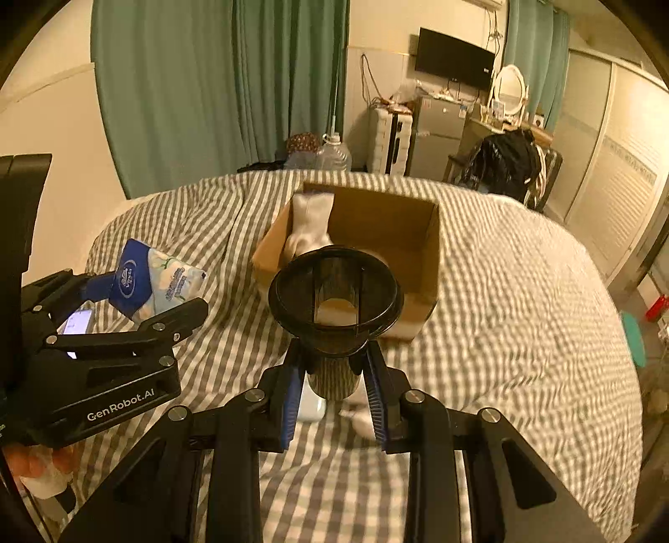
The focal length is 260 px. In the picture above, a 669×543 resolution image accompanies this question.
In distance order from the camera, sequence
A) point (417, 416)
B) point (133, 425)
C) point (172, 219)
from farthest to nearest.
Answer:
point (172, 219), point (133, 425), point (417, 416)

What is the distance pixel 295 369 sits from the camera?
0.298 feet

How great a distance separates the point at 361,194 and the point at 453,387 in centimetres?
31.6

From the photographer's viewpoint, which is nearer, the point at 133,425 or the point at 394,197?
the point at 133,425

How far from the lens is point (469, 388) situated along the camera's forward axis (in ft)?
0.96

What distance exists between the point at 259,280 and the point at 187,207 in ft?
1.03

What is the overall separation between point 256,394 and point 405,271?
1.251 feet

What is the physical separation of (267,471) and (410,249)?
40.7 centimetres

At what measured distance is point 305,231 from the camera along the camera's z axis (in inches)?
14.37

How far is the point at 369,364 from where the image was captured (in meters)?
0.09

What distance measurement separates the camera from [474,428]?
0.202 feet

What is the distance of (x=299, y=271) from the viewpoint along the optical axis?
0.11 meters

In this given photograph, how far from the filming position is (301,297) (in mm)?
104

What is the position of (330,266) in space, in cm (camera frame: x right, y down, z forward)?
(-0.1, -0.8, 11.0)

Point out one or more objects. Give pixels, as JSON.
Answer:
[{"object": "black cup", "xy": [335, 309]}]

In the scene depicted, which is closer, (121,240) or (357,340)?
(357,340)

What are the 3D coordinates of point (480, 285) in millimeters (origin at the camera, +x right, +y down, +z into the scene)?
(267, 1, 412)

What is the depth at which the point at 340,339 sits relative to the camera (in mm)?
89
